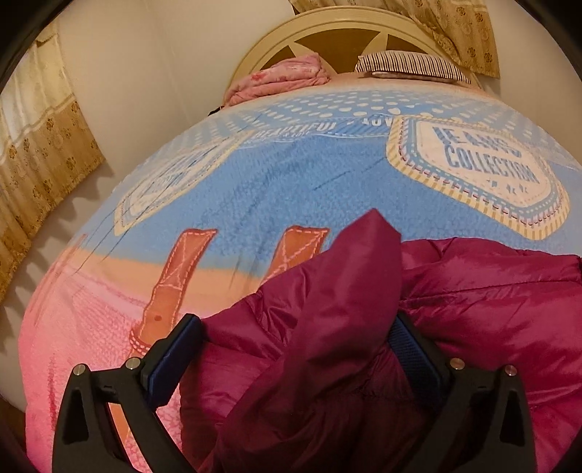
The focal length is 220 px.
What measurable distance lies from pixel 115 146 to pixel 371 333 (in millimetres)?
1831

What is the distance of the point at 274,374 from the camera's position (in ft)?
0.284

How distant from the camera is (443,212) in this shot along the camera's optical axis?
16.5cm

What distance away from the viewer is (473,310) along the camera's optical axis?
0.245 feet

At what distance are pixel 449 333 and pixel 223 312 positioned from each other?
0.121 meters

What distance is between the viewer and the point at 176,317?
0.156 metres

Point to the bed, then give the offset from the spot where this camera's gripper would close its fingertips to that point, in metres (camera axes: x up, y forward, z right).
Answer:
[254, 189], offset (0.105, 0.119, -0.045)

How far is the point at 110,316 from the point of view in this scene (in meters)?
0.173

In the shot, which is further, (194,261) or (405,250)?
(194,261)

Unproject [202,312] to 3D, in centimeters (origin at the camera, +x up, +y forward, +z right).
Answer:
(-4.6, 15.5, -6.8)

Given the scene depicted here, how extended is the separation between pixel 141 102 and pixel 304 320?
6.670ft

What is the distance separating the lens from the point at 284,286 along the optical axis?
12.3cm

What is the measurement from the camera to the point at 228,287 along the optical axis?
0.165 meters

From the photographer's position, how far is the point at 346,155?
0.261 metres

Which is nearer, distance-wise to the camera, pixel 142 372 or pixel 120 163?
pixel 142 372

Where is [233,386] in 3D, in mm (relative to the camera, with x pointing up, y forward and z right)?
(-68, 95, -30)

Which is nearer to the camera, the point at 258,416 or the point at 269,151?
the point at 258,416

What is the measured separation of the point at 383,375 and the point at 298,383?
3.9 cm
